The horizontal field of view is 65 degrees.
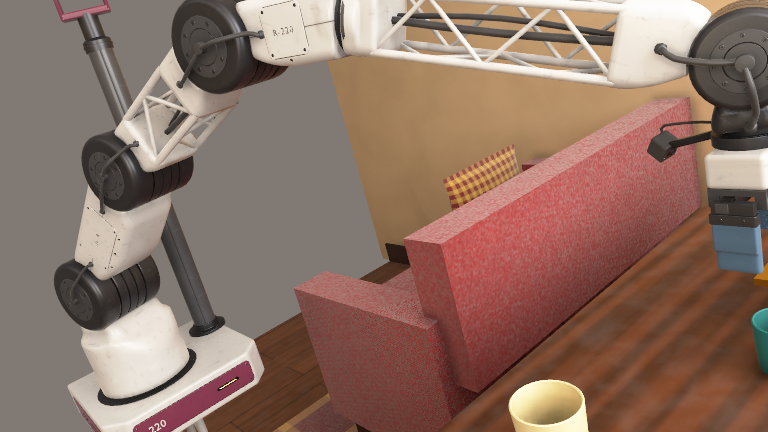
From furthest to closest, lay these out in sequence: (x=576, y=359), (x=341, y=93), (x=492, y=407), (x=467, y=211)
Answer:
1. (x=341, y=93)
2. (x=467, y=211)
3. (x=576, y=359)
4. (x=492, y=407)

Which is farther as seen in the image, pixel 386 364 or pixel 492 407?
pixel 386 364

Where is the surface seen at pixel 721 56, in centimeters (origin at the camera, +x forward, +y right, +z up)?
(53.3, 29.7, 14.0)

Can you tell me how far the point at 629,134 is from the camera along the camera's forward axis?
5.601 ft

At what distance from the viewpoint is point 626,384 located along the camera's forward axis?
755mm

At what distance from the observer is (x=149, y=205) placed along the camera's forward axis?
3.581 feet

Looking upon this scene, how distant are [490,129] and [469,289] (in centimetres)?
139.6

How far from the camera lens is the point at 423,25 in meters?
0.708

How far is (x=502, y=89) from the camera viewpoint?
2463mm

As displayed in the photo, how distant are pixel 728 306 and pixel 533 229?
62.4 centimetres

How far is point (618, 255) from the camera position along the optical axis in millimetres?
1714

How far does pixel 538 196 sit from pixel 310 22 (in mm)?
888

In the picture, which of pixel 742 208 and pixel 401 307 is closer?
pixel 742 208

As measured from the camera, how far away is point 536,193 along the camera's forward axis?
145.8cm

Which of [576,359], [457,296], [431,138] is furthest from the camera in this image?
[431,138]

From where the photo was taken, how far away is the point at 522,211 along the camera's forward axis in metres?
1.429

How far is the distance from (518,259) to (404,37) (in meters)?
0.800

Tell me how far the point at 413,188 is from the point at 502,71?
98.23 inches

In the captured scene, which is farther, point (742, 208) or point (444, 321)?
point (444, 321)

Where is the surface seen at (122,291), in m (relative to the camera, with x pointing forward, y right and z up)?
(1.206, -0.521, -0.150)

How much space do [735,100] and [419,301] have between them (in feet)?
3.385

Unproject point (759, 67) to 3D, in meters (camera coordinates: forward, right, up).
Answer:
(0.522, 0.324, 0.128)

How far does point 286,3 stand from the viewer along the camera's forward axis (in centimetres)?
73.4
